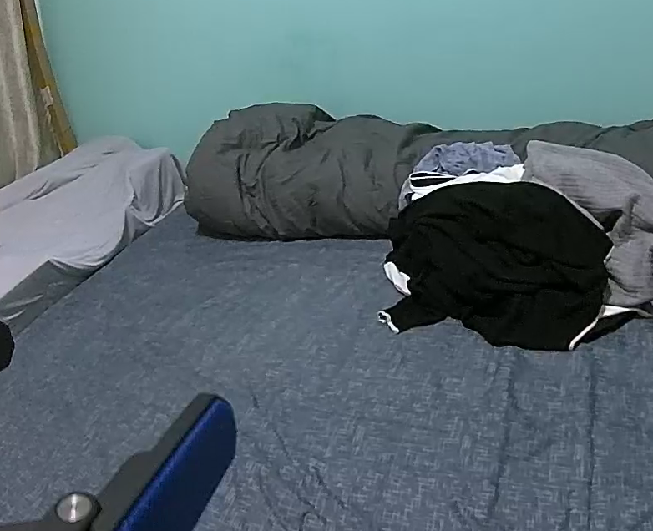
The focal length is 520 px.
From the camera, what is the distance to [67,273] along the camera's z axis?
1.147 metres

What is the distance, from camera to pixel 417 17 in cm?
121.8

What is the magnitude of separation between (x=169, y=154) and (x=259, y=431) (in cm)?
111.1

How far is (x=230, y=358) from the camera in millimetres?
851

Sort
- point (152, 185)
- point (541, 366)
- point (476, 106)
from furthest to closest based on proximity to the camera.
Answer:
1. point (152, 185)
2. point (476, 106)
3. point (541, 366)

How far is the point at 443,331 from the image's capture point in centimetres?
79.8

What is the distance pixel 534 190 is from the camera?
0.810m

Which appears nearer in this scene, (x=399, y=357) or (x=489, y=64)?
(x=399, y=357)

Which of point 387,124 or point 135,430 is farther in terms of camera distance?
point 387,124

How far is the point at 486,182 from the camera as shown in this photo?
34.24 inches

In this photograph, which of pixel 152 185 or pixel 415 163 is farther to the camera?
pixel 152 185

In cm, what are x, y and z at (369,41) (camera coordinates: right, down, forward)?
(9.6, -60.9, 130.4)

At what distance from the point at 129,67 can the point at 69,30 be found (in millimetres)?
413

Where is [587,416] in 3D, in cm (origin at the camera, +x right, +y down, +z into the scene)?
(32.6, 20.0, 57.6)

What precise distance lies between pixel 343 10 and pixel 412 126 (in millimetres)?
409

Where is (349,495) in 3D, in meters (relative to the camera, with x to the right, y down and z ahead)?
(0.016, 0.274, 0.570)

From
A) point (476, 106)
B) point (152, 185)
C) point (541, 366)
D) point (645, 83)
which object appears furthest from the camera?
point (152, 185)

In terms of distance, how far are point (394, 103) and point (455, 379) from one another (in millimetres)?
897

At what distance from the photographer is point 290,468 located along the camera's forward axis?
2.039 ft

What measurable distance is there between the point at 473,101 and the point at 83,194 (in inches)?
45.92

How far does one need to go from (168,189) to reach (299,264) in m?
0.678

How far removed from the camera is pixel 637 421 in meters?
0.541

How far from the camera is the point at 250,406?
0.741 meters
